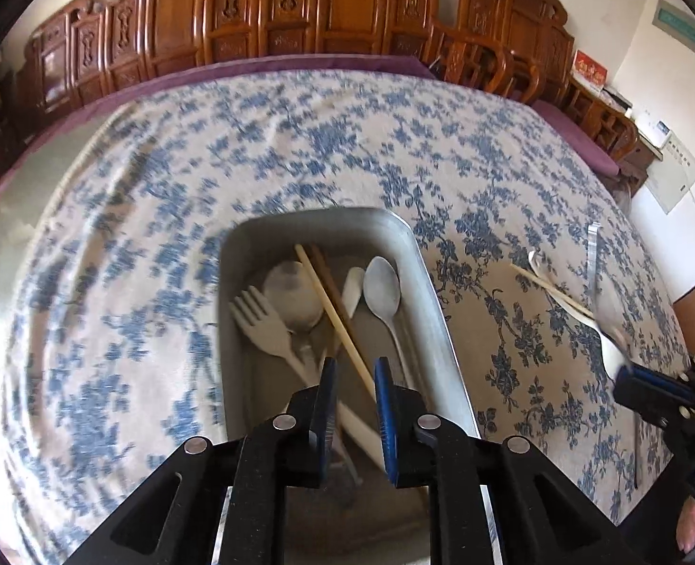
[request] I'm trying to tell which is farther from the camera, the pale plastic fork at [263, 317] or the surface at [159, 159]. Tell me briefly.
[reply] The farther one is the surface at [159, 159].
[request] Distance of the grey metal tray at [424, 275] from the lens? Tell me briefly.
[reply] Around 16.8 cm.
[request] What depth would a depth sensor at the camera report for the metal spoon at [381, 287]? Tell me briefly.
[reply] Looks like 20.2 cm.
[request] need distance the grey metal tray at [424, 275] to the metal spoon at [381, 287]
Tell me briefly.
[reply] I'd say 4.1 cm.
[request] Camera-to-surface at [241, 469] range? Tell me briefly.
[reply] 5.7 cm, roughly.
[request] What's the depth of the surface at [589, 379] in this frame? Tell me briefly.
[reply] The surface at [589, 379] sits about 19.3 cm away.
